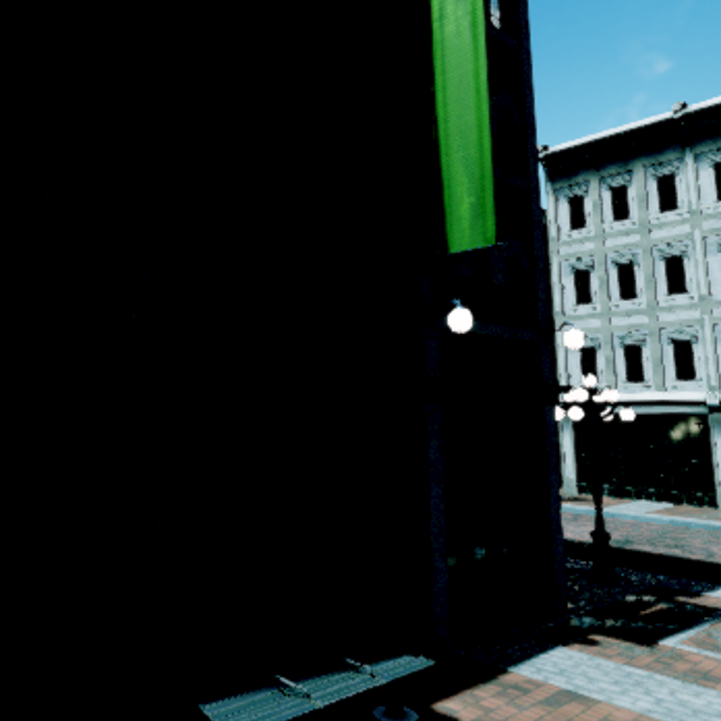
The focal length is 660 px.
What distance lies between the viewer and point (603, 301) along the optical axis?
26.6 m

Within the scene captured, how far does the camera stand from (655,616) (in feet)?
37.0

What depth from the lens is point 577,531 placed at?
64.3ft

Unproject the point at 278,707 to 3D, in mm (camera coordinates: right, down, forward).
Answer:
(-740, 2807, 5761)

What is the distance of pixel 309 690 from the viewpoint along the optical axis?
6.17m

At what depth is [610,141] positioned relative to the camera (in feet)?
85.8

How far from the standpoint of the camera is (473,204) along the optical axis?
850 centimetres

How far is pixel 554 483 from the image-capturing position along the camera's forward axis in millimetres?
11010

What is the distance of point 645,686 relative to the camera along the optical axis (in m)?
8.34

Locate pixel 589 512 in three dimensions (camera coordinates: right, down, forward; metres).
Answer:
(6.87, 4.53, 22.88)

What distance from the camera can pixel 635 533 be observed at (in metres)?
19.6

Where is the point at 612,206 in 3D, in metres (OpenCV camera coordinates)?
(9.30, -6.13, 26.63)
